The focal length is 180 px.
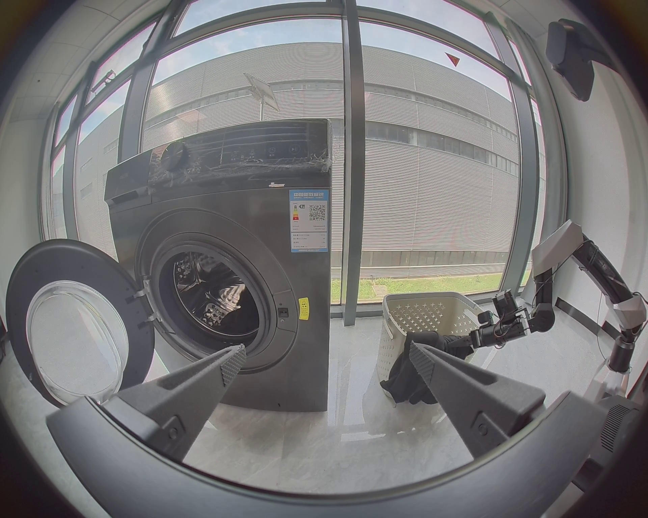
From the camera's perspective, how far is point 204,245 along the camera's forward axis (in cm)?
31.4

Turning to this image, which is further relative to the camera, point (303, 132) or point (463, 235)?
point (463, 235)

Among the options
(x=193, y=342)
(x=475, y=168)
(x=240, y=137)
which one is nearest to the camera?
(x=240, y=137)

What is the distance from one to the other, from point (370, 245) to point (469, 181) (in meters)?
0.813

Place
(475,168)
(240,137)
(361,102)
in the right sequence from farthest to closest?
(475,168) > (361,102) > (240,137)

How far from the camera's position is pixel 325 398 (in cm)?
47.5

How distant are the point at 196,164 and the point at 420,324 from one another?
922 mm

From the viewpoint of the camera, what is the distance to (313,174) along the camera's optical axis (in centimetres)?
27.5

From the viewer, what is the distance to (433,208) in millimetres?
935

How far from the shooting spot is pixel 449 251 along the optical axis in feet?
3.409

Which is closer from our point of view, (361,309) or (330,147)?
(330,147)

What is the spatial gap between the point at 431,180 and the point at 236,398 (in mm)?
1387

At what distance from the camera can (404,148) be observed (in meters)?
0.814

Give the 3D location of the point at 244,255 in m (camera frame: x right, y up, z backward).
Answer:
(-0.153, 0.005, -0.326)

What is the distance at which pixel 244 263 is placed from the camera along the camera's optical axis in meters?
0.331

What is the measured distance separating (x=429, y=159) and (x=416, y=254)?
58.0cm

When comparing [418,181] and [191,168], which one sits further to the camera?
[418,181]

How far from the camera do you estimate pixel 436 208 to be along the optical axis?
93.7cm

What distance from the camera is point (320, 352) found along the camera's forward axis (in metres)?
0.401

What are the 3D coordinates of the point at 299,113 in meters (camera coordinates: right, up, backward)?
(-0.123, 0.752, -0.749)

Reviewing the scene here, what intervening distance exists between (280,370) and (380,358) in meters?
0.442

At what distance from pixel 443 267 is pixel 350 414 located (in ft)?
3.483

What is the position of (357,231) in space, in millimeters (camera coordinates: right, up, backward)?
(164, 132, -835)
